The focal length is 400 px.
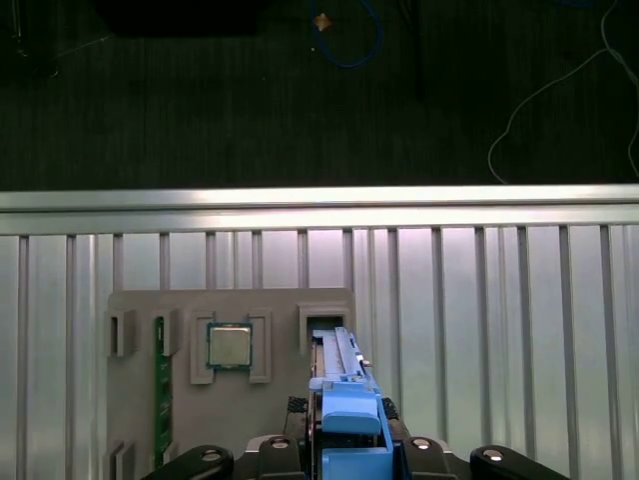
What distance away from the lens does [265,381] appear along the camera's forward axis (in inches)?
12.65

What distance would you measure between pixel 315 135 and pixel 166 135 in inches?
17.14

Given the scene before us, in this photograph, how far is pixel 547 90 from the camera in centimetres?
122.7

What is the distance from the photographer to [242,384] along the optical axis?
12.87 inches

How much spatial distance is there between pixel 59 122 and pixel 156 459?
1167 mm

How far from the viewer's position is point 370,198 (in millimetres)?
351

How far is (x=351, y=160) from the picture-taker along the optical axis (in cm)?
117.6

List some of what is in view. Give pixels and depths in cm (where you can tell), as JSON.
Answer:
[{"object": "processor chip", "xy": [228, 346], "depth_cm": 31.8}, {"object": "fixture plate", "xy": [281, 401]}, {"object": "disk", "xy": [345, 405], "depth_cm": 12.7}, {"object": "green memory stick", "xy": [159, 401], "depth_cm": 30.5}]

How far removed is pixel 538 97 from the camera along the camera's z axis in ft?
4.014

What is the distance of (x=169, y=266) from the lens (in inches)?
13.36

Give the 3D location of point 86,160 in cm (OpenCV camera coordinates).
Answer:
(-67.7, -24.3, 113.5)

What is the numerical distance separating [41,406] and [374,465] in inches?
13.27

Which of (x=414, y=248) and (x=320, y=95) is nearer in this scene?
(x=414, y=248)

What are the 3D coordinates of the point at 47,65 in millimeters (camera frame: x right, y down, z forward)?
(-795, -522, 1140)

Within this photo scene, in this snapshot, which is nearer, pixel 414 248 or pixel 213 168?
pixel 414 248

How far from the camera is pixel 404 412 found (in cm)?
34.2

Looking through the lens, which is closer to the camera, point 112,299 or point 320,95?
point 112,299

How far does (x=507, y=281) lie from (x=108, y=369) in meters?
0.353
